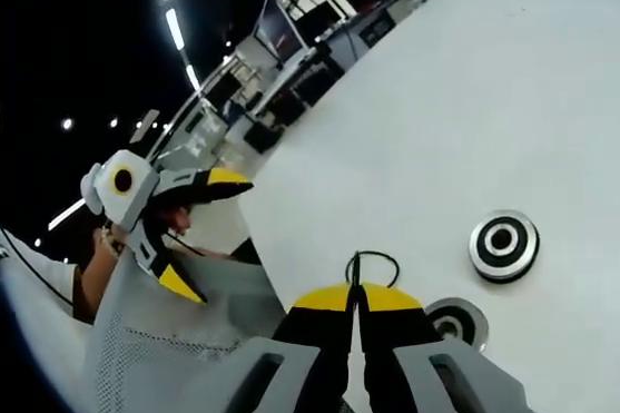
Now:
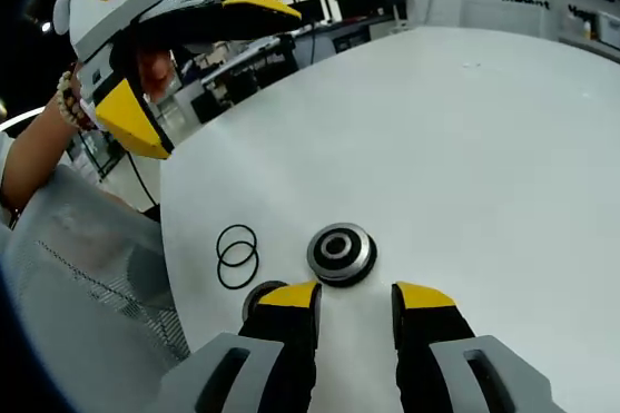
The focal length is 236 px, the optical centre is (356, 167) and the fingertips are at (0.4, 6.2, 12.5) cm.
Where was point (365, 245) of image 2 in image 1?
[531, 228]
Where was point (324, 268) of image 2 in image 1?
[497, 268]
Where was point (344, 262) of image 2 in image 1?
[516, 253]
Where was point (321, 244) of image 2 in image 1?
[484, 240]
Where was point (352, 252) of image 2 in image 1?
[520, 240]
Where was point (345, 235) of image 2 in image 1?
[508, 225]
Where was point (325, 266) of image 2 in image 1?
[498, 265]
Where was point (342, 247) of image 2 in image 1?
[508, 240]
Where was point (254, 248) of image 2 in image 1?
[397, 271]
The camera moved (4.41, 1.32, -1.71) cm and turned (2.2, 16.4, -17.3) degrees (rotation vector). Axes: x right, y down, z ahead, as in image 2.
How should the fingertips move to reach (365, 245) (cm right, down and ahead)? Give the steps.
In image 1: (531, 228)
Lens distortion: too large to triangulate
Depth ~ 13.8 cm
Right of the camera ~ 0.5 cm
Down from the camera ~ 4.8 cm
Offset = (right, down, depth) - fingertips = (0.5, 4.8, 13.8) - (0.4, 6.2, 12.5) = (0.1, -1.4, 1.3) cm
Would the fingertips close on that exact spot? maybe
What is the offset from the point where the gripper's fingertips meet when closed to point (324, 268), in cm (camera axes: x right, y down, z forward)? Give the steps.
In image 1: (497, 268)
Lens distortion: too large to triangulate
Depth ~ 13.2 cm
Right of the camera ~ -2.0 cm
Down from the camera ~ 6.1 cm
Offset = (right, down, depth) - fingertips = (-2.0, 6.1, 13.2) - (0.4, 6.2, 12.5) = (-2.4, -0.1, 0.7) cm
Would the fingertips close on that exact spot? maybe
